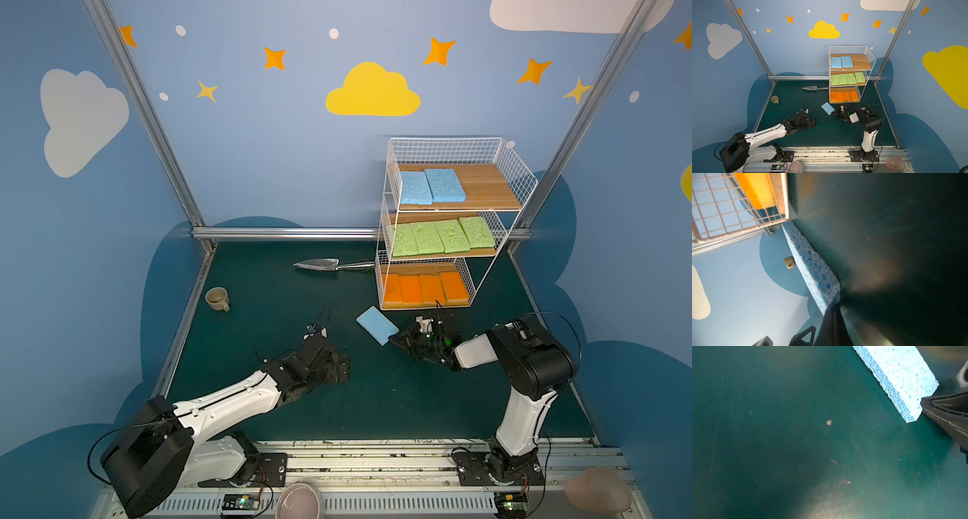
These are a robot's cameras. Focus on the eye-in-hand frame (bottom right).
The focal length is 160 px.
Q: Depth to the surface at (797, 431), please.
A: 15.1 centimetres
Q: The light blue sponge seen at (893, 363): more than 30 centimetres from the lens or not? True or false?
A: false
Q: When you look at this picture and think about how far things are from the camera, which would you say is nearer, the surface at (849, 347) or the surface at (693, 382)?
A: the surface at (693, 382)
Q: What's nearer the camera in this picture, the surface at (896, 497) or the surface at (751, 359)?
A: the surface at (751, 359)
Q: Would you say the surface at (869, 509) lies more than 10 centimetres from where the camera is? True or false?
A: true
